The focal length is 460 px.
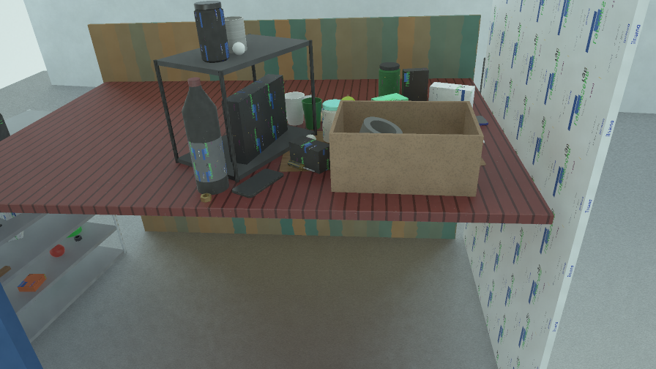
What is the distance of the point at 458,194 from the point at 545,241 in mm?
334

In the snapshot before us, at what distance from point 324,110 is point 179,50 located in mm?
1070

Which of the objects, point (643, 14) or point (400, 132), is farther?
point (400, 132)

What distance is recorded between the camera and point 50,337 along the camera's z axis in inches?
80.49

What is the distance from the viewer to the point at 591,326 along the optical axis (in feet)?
6.48

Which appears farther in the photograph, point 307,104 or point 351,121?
point 307,104

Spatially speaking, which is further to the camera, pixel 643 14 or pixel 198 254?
pixel 198 254

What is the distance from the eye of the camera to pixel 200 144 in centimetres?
119.4

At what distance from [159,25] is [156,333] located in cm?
140.4

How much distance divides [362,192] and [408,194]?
0.12 metres

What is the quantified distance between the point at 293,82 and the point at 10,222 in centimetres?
136.6

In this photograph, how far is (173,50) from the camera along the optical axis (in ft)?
7.22

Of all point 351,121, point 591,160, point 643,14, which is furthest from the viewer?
point 351,121

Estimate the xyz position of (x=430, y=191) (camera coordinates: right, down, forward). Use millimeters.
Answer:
(270, 18, 1213)

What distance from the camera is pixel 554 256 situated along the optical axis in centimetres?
125.5

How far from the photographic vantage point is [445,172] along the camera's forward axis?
3.874 ft

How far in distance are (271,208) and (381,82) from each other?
2.801 feet

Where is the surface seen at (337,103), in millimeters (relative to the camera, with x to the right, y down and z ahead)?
(32, -261, 1489)

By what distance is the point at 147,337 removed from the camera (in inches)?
79.48

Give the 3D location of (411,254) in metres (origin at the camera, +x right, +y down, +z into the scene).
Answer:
(0.443, 0.373, 2.459)

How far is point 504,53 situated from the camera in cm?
177.6

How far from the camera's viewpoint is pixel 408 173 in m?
1.20

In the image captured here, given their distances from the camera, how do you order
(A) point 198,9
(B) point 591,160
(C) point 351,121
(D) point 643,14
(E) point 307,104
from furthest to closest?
(E) point 307,104 → (C) point 351,121 → (A) point 198,9 → (B) point 591,160 → (D) point 643,14
